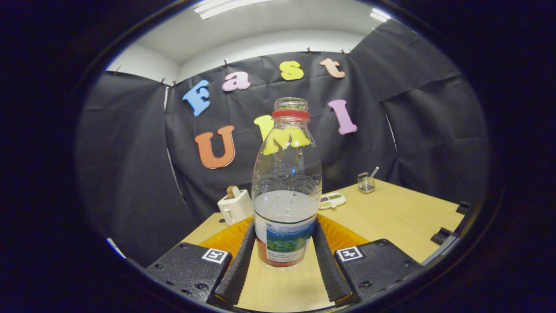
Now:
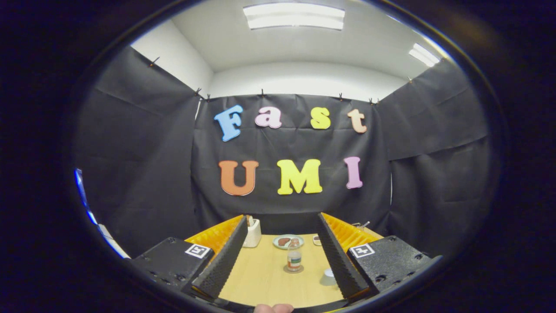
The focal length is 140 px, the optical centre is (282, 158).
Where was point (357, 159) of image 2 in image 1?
[342, 101]
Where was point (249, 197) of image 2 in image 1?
[233, 166]
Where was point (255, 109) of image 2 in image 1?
[221, 78]
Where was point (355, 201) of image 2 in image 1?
[354, 149]
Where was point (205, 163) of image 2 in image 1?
[181, 144]
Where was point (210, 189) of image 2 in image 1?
[192, 169]
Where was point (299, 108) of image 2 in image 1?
[266, 66]
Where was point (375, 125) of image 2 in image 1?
[353, 71]
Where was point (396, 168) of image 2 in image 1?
[390, 109]
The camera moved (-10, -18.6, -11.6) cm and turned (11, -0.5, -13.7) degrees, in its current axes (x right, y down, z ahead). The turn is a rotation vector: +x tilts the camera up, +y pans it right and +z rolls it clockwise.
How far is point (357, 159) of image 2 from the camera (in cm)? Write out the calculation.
Match in image 1: (342, 101)
Lens distortion: too large to triangulate
Depth ≈ 108.9 cm
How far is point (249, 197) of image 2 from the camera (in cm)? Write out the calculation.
Match in image 1: (233, 166)
Lens distortion: too large to triangulate
Depth ≈ 99.7 cm
